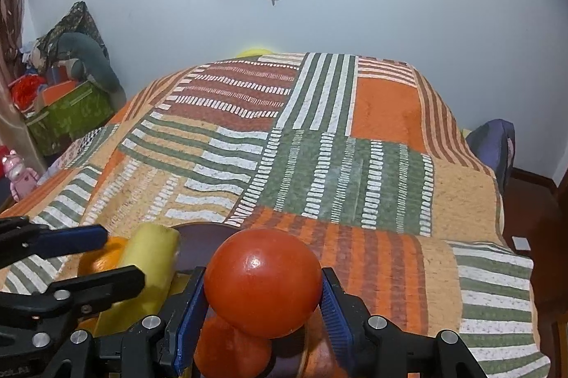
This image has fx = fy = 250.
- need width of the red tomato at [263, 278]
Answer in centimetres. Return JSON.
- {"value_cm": 4.7}
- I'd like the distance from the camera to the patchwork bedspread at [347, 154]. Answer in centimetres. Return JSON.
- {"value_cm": 29.0}
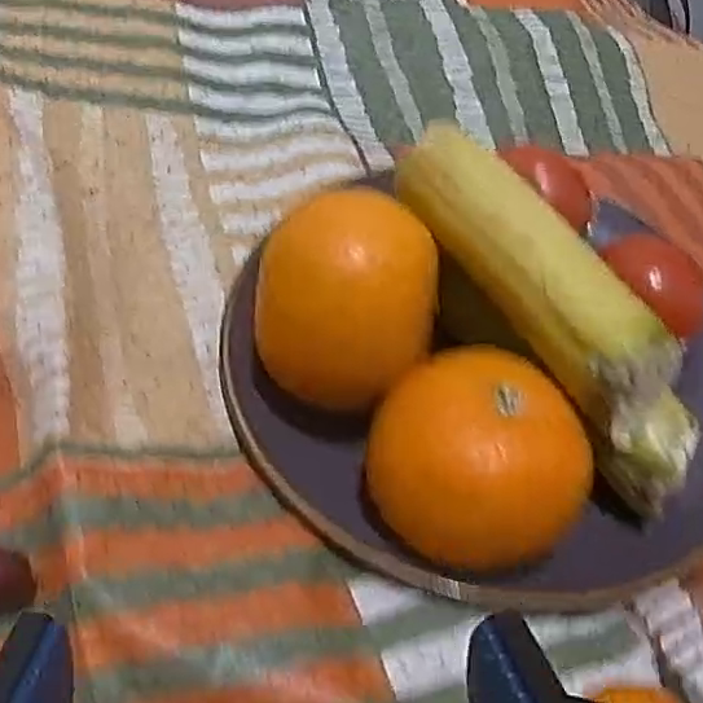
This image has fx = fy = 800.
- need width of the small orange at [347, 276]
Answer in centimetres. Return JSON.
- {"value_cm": 5.2}
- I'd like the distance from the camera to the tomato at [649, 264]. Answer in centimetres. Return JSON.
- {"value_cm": 24.8}
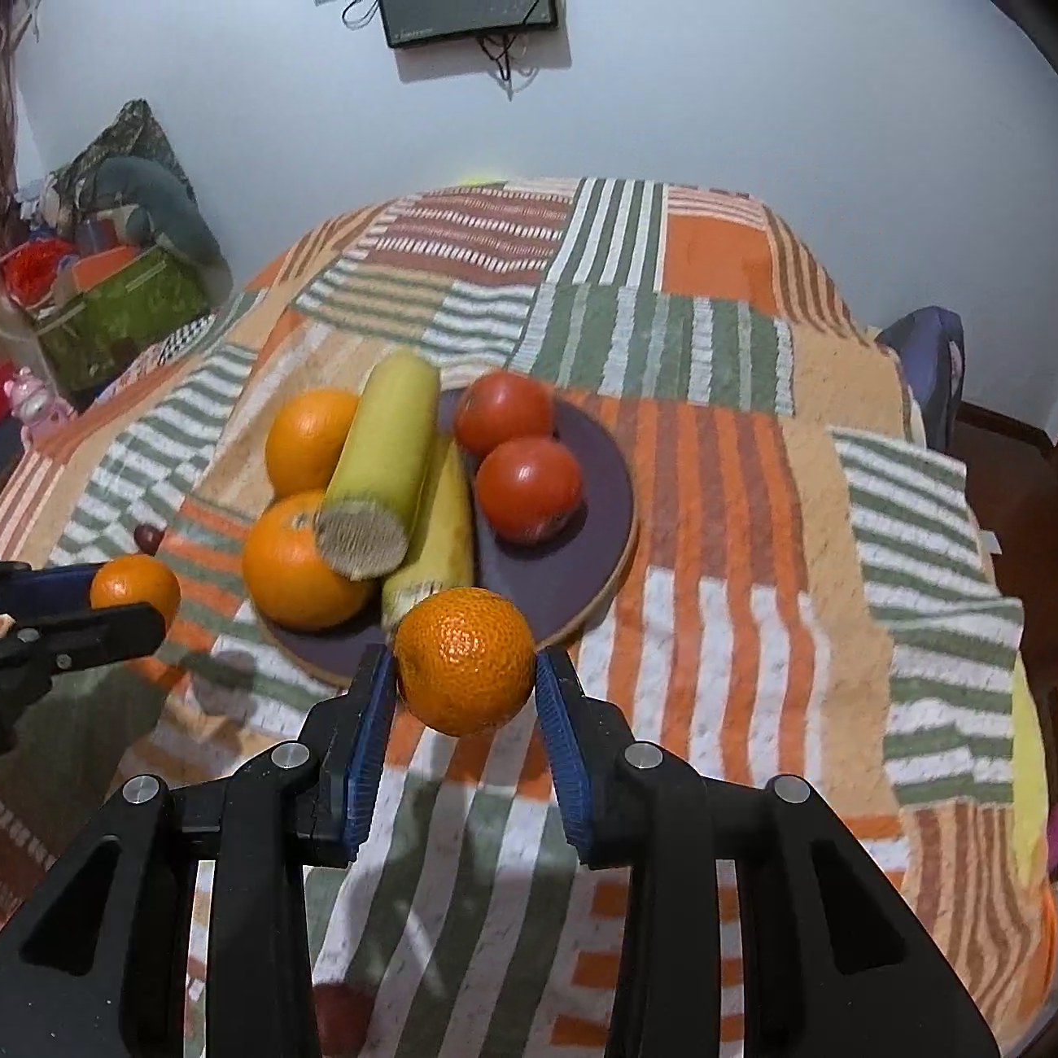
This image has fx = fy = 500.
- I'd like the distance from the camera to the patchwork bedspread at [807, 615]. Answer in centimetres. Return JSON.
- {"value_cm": 17.5}
